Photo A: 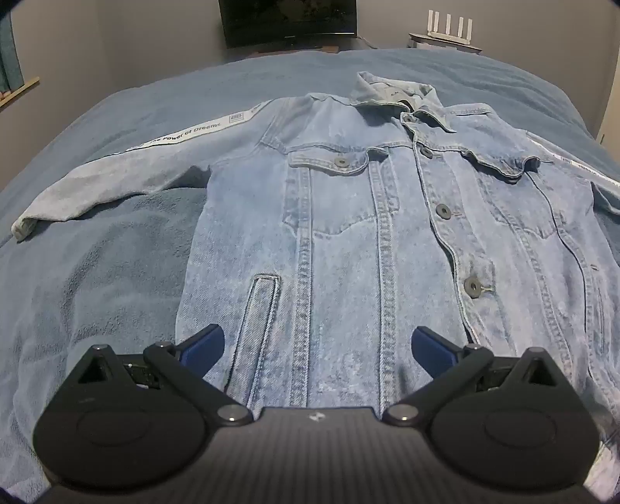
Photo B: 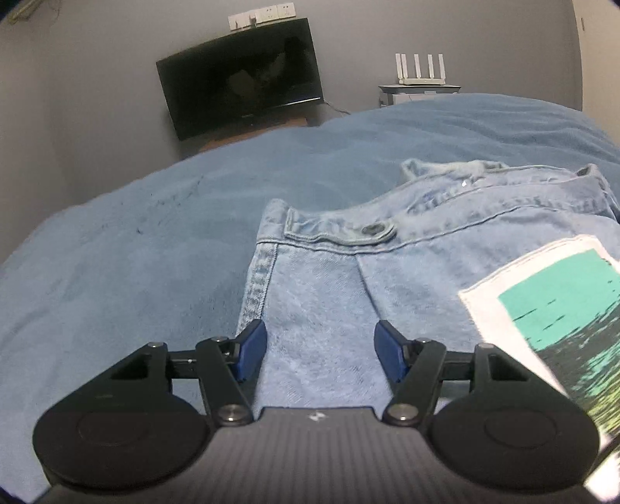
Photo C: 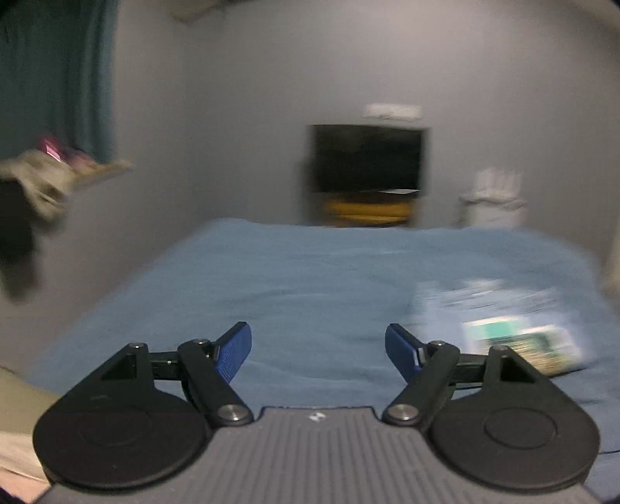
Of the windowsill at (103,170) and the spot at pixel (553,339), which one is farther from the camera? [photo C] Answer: the windowsill at (103,170)
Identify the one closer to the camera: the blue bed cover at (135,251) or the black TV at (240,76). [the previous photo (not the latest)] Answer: the blue bed cover
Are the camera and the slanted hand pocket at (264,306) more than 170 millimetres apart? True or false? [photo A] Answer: true
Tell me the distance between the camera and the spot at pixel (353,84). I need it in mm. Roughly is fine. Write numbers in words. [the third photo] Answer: one thousand seven hundred fifty-seven millimetres
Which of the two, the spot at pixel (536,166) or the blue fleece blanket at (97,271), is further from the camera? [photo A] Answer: the spot at pixel (536,166)
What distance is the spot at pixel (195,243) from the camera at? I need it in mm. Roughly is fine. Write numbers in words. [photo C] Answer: one thousand one hundred nineteen millimetres
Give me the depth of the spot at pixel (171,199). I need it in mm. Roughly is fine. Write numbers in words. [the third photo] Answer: two thousand eighty-four millimetres
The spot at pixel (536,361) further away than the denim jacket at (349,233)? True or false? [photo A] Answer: false
